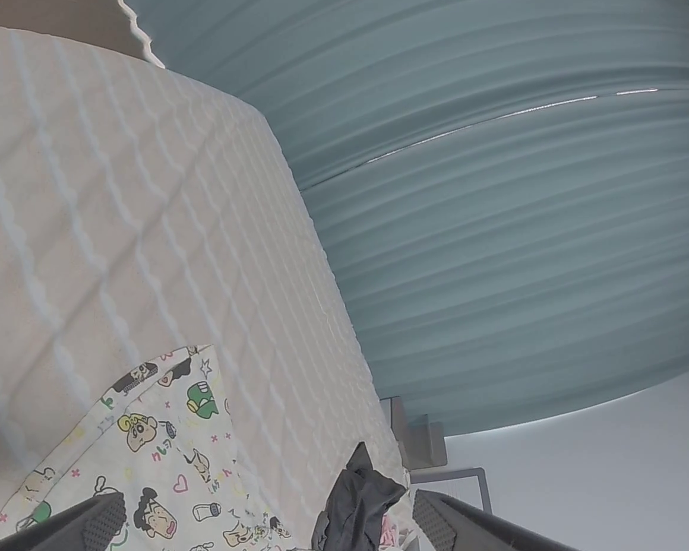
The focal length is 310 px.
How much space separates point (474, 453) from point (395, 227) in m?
1.376

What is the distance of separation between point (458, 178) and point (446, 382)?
108.4 cm

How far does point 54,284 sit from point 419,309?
1.517 metres

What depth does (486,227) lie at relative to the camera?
1.409 metres

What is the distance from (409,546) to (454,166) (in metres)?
1.495

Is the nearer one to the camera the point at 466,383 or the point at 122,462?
the point at 122,462

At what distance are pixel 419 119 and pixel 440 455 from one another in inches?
68.71

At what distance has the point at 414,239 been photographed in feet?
4.795

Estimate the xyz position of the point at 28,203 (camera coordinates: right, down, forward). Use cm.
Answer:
(-29.4, -9.1, 20.2)

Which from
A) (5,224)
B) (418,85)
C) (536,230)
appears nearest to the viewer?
(5,224)

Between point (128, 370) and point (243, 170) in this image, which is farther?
point (243, 170)

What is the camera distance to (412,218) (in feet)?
4.697

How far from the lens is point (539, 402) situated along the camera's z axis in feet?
5.541

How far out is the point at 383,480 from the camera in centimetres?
72.3

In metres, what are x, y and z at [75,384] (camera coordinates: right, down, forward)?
(-0.237, 0.088, 0.193)

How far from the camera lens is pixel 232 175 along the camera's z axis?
2.222 feet

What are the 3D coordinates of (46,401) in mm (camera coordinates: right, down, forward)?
(-241, 93, 160)

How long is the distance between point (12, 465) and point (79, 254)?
216 mm

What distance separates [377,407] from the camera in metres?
1.310

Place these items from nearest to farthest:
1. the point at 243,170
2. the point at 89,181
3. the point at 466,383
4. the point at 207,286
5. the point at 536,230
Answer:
1. the point at 89,181
2. the point at 207,286
3. the point at 243,170
4. the point at 536,230
5. the point at 466,383

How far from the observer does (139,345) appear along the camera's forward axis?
0.930 ft

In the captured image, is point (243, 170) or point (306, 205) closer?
point (243, 170)

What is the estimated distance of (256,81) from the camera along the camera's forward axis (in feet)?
4.216
